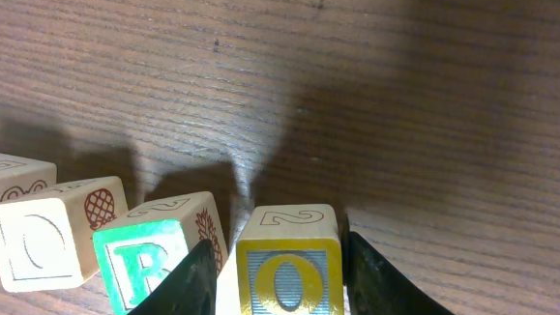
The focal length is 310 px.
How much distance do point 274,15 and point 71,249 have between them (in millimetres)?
101

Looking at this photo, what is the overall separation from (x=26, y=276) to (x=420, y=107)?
141mm

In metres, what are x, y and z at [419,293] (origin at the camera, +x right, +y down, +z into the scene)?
(0.028, 0.027, 0.064)

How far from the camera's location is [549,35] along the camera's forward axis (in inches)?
3.89

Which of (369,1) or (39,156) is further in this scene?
(39,156)

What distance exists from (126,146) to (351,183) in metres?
0.09

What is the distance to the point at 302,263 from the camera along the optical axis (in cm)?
8.6

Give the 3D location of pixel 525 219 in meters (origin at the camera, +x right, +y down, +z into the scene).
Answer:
(0.084, 0.021, 0.109)

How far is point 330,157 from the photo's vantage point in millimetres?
112

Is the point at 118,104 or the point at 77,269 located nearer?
the point at 77,269

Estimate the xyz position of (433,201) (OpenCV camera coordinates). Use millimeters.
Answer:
(54, 15, 111)

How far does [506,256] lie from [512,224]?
0.01 metres

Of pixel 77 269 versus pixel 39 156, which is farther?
pixel 39 156

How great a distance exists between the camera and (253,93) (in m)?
0.11

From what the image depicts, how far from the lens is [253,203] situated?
11.8 centimetres

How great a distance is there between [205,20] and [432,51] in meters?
0.08

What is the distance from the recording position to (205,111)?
115mm

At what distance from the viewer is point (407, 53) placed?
104 millimetres

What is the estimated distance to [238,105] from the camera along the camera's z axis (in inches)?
4.45

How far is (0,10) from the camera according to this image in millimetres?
117

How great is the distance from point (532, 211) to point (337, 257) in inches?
2.93
